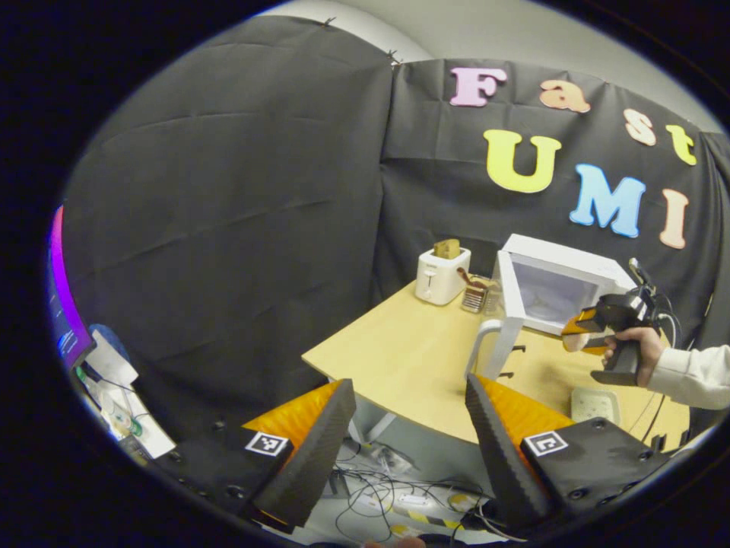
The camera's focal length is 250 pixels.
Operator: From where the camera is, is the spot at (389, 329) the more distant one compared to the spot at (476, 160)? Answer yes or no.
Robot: no
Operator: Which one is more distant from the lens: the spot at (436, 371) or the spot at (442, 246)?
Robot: the spot at (442, 246)
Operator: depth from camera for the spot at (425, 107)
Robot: around 0.983 meters
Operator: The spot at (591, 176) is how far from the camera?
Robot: around 0.649 meters
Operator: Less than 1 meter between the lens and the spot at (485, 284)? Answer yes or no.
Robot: yes
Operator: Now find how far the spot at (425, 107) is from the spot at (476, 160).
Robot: around 0.466 meters
